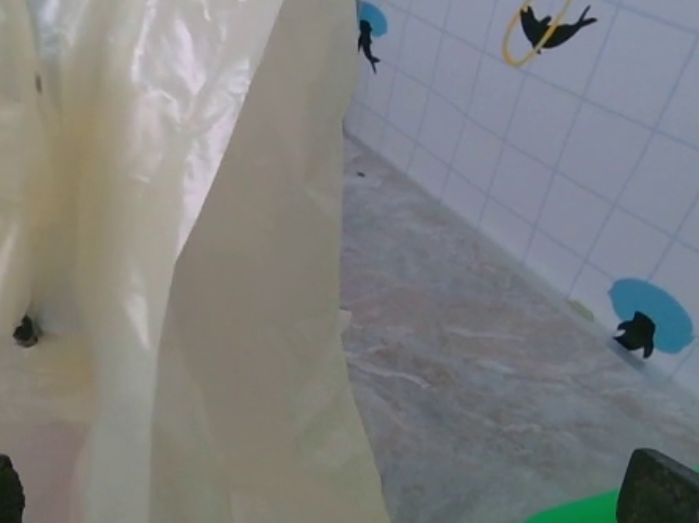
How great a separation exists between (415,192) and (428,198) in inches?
0.75

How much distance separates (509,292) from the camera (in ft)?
2.17

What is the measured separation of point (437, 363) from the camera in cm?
55.8

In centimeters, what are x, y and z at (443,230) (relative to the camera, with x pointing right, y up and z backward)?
(11.2, 3.8, -74.9)

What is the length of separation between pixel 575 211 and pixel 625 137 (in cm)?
9.5

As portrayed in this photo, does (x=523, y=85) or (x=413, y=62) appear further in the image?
(x=413, y=62)

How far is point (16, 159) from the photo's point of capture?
0.227ft

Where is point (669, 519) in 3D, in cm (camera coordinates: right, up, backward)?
(4.3, -3.4, -8.4)

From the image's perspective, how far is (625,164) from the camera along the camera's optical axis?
0.60 metres

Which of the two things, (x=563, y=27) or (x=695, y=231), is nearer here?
(x=695, y=231)

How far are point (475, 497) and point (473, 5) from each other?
53.9 centimetres

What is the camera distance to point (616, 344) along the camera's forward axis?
2.118 ft

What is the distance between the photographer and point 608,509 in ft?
1.13

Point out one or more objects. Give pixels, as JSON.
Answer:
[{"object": "bag", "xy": [162, 198]}]

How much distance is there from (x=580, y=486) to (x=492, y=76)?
1.492 feet

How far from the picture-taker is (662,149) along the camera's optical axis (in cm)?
57.2

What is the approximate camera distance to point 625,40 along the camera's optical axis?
0.58 meters

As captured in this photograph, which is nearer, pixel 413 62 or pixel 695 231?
pixel 695 231
